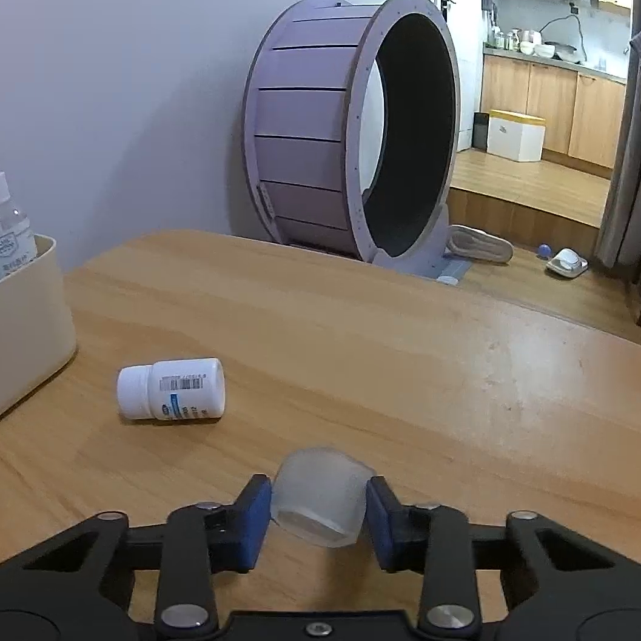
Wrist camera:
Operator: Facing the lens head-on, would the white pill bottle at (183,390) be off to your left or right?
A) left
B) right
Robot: B
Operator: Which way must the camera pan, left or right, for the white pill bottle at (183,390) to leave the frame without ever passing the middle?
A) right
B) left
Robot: A
